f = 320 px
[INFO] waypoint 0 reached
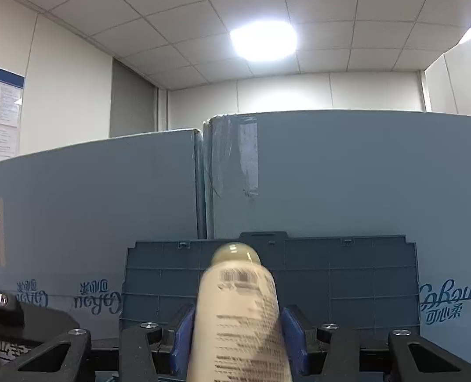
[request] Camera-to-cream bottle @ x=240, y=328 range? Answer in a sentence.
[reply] The distance from the camera to the cream bottle @ x=240, y=328 is 11 centimeters.
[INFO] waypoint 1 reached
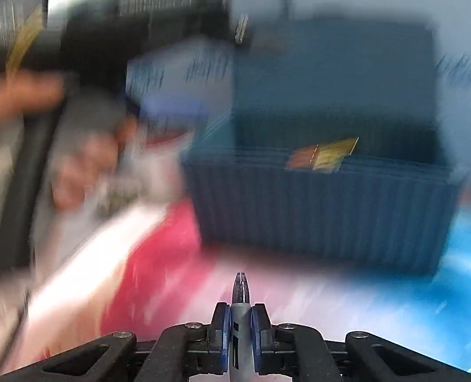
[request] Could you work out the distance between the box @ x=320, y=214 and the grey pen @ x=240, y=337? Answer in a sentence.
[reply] The actual distance between the box @ x=320, y=214 and the grey pen @ x=240, y=337 is close to 14 centimeters.
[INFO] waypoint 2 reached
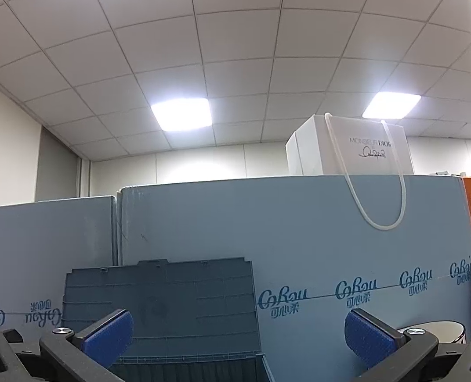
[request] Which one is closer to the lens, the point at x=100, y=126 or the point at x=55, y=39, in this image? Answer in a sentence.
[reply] Of the point at x=100, y=126 and the point at x=55, y=39, the shallower in depth is the point at x=55, y=39.
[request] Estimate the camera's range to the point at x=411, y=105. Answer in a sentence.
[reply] Looking through the camera, the point at x=411, y=105 is about 339 centimeters away.
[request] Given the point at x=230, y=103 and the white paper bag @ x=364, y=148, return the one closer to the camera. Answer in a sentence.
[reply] Of the white paper bag @ x=364, y=148 and the point at x=230, y=103, the one nearer the lens is the white paper bag @ x=364, y=148.
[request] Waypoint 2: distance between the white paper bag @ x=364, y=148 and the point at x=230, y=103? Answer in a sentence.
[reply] The white paper bag @ x=364, y=148 and the point at x=230, y=103 are 307 centimeters apart.
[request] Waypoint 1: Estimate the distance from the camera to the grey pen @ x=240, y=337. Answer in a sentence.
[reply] The image puts the grey pen @ x=240, y=337 at a depth of 11 centimeters.
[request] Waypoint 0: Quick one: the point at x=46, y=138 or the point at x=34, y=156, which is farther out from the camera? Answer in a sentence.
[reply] Comparing the point at x=34, y=156 with the point at x=46, y=138, the object at greater depth is the point at x=46, y=138.
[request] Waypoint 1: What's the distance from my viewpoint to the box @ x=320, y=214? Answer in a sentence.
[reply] Judging by eye, the box @ x=320, y=214 is 23 centimeters from the camera.
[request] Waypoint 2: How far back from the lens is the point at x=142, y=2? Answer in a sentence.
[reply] The point at x=142, y=2 has a depth from the camera of 187 centimeters.
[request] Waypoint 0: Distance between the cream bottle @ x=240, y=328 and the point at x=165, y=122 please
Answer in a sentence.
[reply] The straight-line distance between the cream bottle @ x=240, y=328 and the point at x=165, y=122 is 435 centimeters.
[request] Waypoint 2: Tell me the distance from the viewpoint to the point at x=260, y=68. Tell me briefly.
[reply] The point at x=260, y=68 sits 279 centimeters from the camera.
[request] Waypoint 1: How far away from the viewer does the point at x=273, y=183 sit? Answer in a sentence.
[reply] Along the camera's viewing axis, the point at x=273, y=183 is 24 centimeters out.
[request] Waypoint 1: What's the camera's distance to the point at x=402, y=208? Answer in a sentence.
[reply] The camera sees the point at x=402, y=208 at a depth of 20 centimeters.
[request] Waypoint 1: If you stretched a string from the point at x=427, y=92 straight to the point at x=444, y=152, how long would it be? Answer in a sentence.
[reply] The Euclidean distance from the point at x=427, y=92 to the point at x=444, y=152 measures 7 centimeters.
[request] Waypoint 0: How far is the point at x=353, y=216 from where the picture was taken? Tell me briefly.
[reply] The point at x=353, y=216 sits 21 centimeters from the camera.
